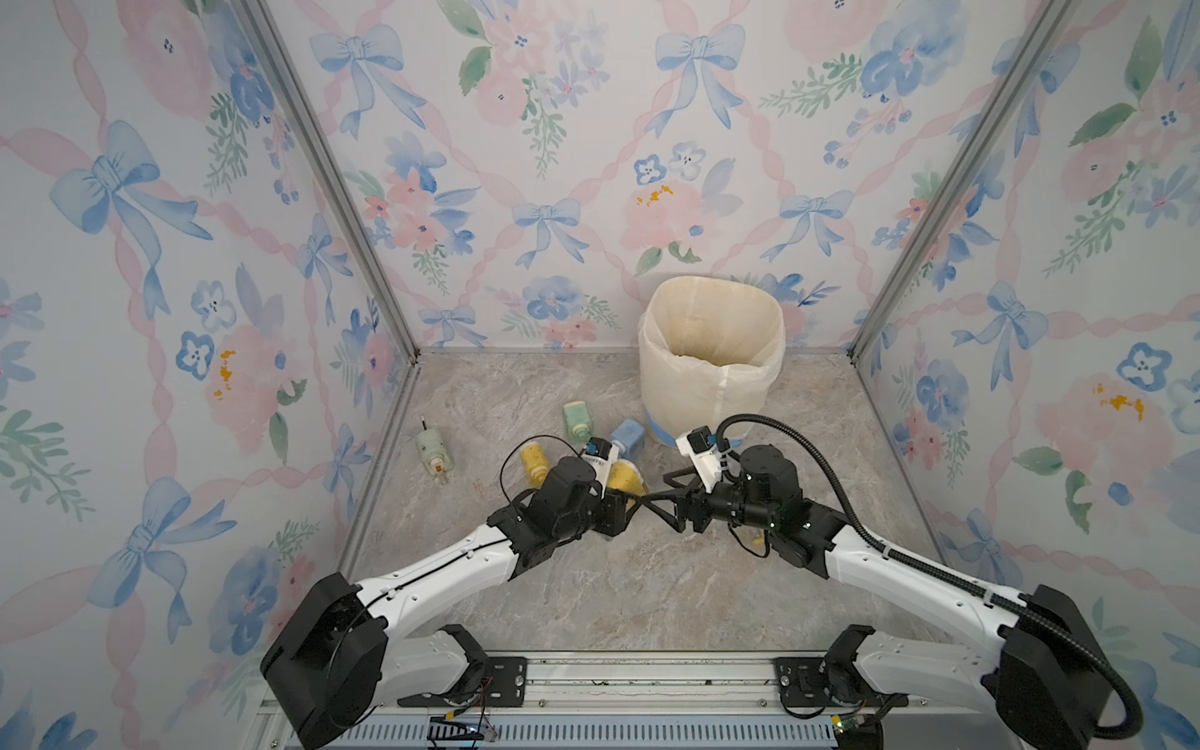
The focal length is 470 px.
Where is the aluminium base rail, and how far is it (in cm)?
(574, 700), 74.9 cm
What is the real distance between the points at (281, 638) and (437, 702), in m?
0.384
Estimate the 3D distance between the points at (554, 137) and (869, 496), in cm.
94.7
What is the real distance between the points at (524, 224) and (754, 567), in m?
0.836
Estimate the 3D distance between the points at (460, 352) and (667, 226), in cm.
62.3
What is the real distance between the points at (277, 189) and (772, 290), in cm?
101.0
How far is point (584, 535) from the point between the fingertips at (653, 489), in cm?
13.7
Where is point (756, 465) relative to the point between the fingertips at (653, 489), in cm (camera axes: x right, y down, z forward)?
12.1, -6.0, -15.1
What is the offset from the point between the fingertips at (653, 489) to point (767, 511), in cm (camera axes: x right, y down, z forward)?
13.6, 0.1, -15.0
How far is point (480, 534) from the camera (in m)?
0.577
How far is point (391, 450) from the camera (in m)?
1.064
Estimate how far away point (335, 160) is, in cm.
88.2
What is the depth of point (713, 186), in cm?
93.4
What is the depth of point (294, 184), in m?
0.817
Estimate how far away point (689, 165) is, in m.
0.906
